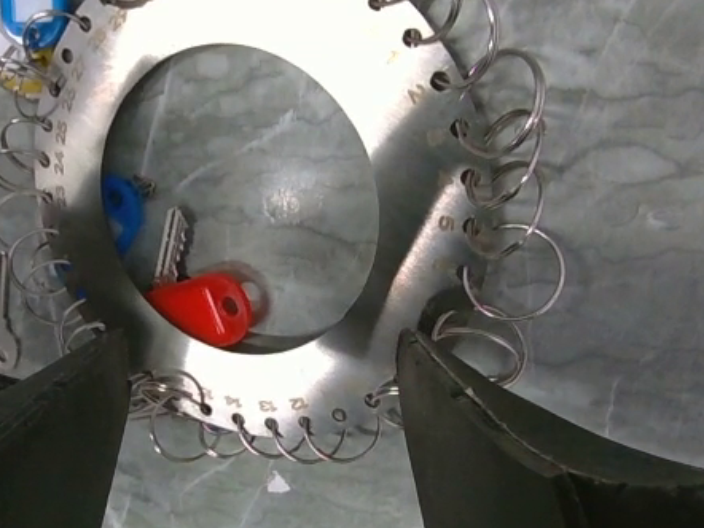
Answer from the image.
**Question:** Judging by the camera view, is the bare silver key near (177, 226) within 3.9 cm of the gripper's fingertips, straight-line?
**Answer:** no

**Question:** With respect to the picture, does the bare silver key near (177, 226) head down or up to reach the red-headed key near (209, 306)?
**Answer:** down

**Question:** Which sideways direction should the gripper take to line up with the red-headed key near (209, 306)?
**Answer:** left

